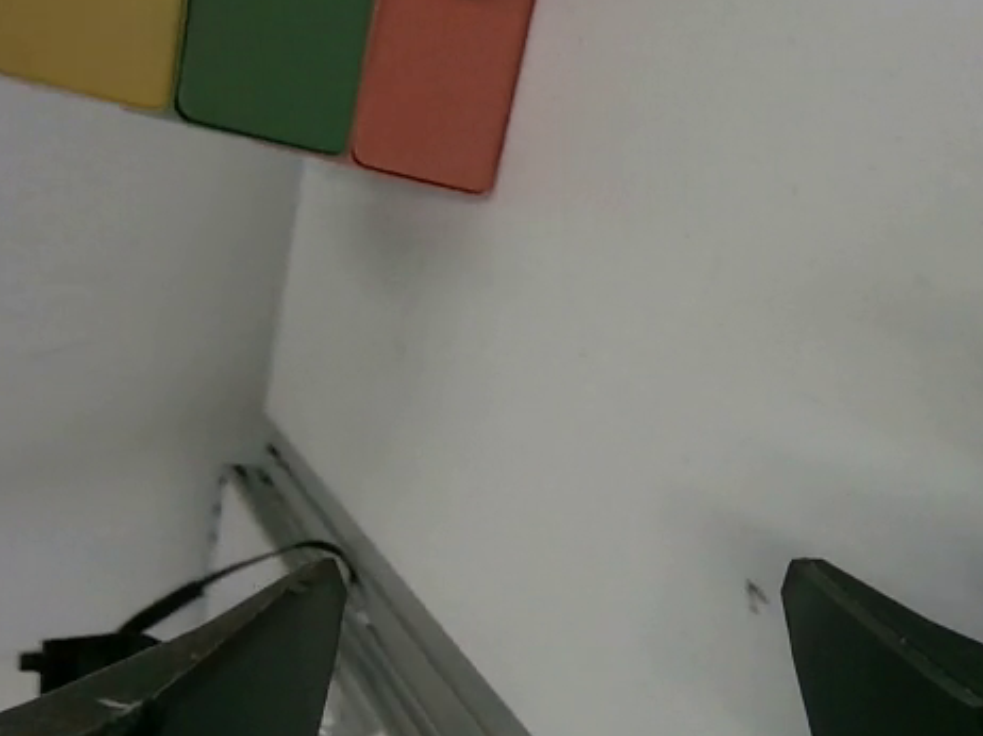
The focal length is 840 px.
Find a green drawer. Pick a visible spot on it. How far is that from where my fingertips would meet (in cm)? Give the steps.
Where the fingertips would meet: pixel (560, 579), depth ≈ 14.9 cm
Green drawer: pixel (279, 1), depth ≈ 33.6 cm
Ahead = object depth − fingertip depth = 33.6 − 14.9 = 18.7 cm
Right of the fingertips ≈ -11.6 cm
Down from the fingertips ≈ -20.4 cm
Distance = √(ahead² + right² + down²) = √(18.7² + (-11.6)² + (-20.4)²) = 30.0 cm
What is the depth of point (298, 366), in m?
0.659
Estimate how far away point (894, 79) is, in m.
0.236
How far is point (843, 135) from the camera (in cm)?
24.9
